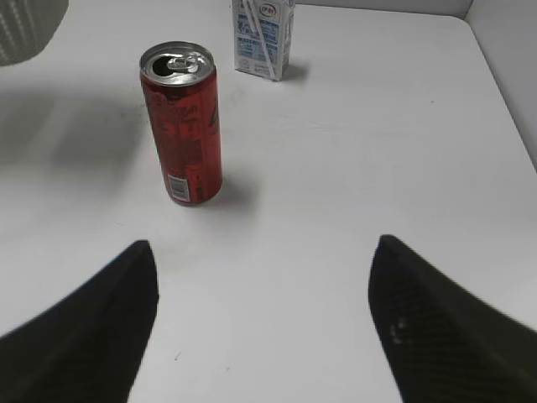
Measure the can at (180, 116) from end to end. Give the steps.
Real size ≈ 14.1 cm
Edge pixels: (176, 41), (185, 203)
Size in the image = √((185 - 176)² + (203 - 41)²) = 162 px
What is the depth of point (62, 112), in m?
0.456
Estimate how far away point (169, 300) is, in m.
0.327
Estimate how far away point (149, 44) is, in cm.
54.4
